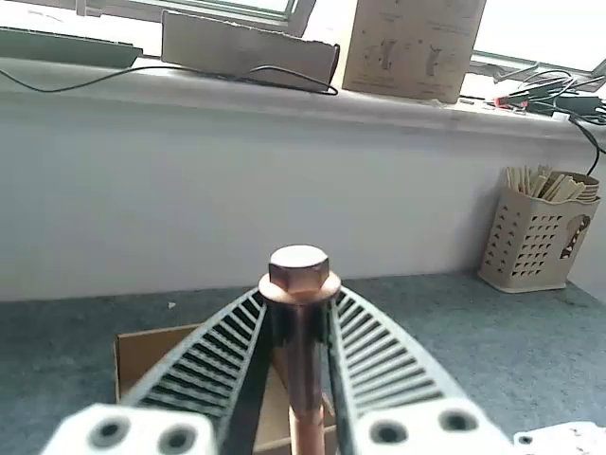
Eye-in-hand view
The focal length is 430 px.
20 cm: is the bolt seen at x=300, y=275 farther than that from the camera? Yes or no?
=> no
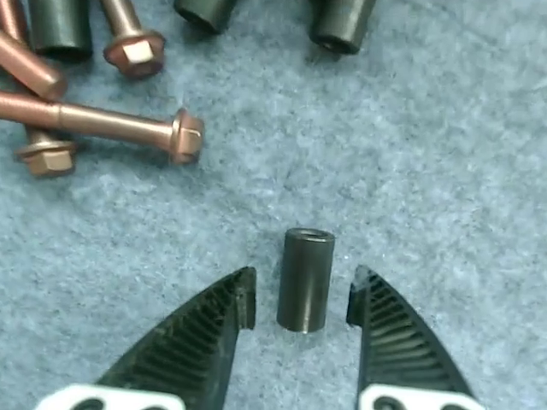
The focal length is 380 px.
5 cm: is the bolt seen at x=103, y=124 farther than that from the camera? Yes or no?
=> yes
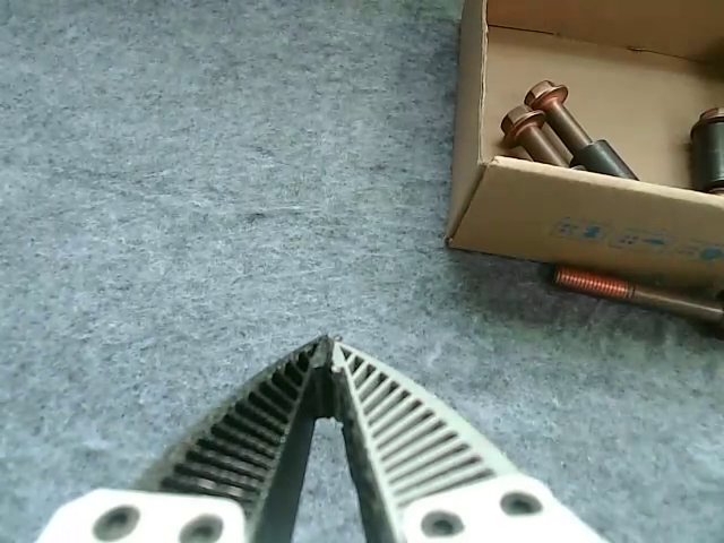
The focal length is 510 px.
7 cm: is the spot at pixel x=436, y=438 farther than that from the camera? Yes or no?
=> yes
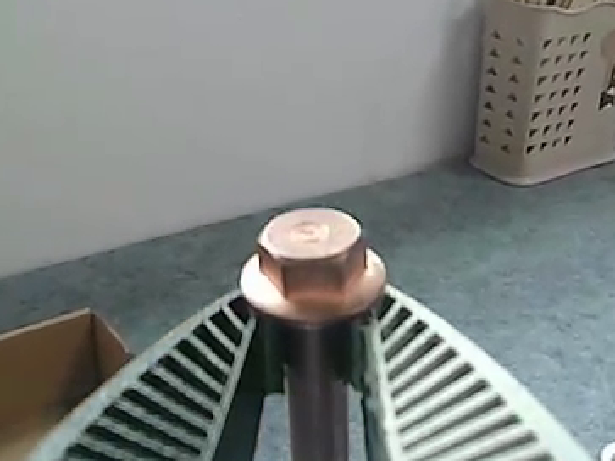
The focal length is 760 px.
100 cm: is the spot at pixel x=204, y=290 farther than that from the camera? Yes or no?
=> no
